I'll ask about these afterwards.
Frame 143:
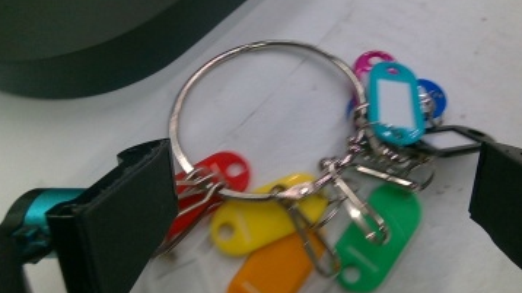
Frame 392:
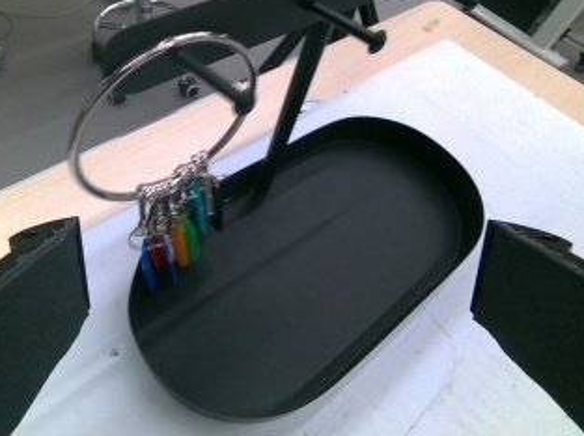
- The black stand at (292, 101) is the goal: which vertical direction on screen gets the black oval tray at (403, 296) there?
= up
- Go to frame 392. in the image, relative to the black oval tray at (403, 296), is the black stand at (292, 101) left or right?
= left
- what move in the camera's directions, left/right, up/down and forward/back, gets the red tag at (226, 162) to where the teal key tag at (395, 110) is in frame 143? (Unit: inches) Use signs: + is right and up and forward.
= [2.8, 0.9, -0.3]
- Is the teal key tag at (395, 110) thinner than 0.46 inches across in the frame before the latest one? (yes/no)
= no
